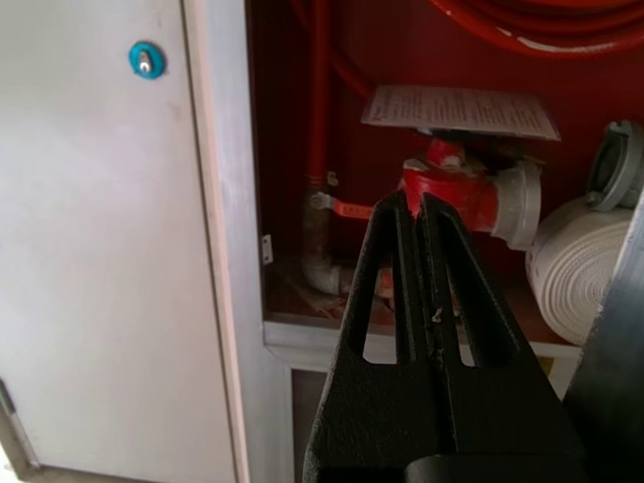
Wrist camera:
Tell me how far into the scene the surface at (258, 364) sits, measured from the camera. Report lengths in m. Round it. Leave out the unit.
0.70
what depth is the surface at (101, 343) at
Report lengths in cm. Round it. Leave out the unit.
106
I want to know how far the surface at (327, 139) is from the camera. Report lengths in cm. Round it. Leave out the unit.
61
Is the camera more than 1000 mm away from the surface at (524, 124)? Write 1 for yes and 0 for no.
0
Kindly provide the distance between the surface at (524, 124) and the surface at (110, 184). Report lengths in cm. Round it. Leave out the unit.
63
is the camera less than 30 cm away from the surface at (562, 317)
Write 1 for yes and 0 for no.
0
